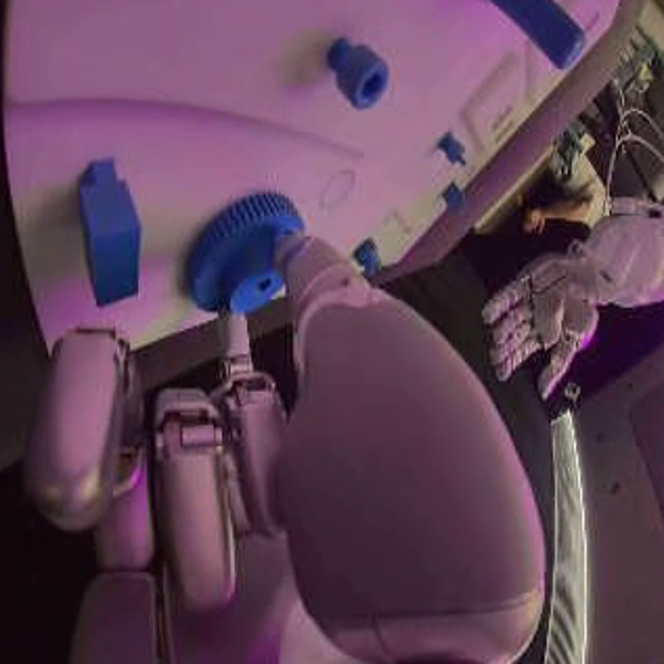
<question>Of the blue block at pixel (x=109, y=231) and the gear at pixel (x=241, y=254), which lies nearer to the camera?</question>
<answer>the blue block</answer>
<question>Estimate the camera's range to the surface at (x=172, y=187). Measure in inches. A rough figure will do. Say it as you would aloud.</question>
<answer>three inches</answer>
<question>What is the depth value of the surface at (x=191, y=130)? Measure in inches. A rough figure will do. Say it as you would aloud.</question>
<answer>three inches</answer>
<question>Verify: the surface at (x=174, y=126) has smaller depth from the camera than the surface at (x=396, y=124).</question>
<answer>yes</answer>
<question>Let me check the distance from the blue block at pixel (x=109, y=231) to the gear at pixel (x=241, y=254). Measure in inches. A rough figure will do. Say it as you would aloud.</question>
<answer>three inches</answer>
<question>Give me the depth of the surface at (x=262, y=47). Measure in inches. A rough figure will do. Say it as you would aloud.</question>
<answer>two inches</answer>
